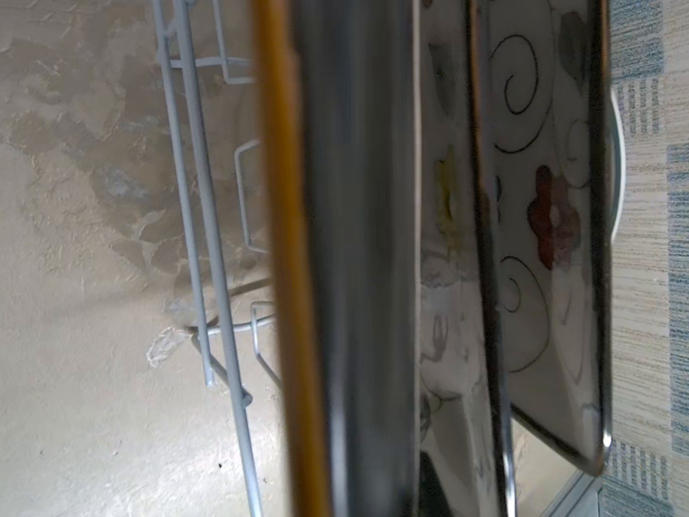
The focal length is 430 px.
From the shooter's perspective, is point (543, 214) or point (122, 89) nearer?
point (543, 214)

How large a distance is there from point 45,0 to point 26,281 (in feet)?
0.426

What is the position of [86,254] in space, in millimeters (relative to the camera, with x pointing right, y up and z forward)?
(-135, 3, 244)

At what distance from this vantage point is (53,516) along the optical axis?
0.813 feet

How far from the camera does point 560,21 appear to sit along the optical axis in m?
0.140

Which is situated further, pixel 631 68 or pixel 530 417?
pixel 631 68

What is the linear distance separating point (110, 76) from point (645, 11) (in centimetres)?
61.4

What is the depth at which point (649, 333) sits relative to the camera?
0.586 meters

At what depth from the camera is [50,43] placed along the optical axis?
226 mm

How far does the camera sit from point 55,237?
235 mm

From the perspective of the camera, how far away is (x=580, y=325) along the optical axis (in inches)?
5.87

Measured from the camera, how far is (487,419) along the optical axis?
0.367 feet

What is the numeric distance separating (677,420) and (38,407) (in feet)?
2.375

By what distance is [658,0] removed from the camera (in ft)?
1.621

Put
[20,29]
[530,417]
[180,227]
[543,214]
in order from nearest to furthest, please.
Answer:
[543,214] < [530,417] < [20,29] < [180,227]

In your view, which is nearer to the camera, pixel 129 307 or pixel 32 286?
pixel 32 286

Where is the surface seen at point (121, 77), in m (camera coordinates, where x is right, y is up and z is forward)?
(-0.120, 0.094, 0.246)

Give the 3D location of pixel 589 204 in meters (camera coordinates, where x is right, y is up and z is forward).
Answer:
(0.082, 0.017, 0.137)

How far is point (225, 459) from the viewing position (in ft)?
0.990

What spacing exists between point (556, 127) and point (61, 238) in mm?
240

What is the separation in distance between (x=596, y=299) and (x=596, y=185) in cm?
3.6

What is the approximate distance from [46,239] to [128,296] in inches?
1.87

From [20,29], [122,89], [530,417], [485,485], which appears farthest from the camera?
[122,89]
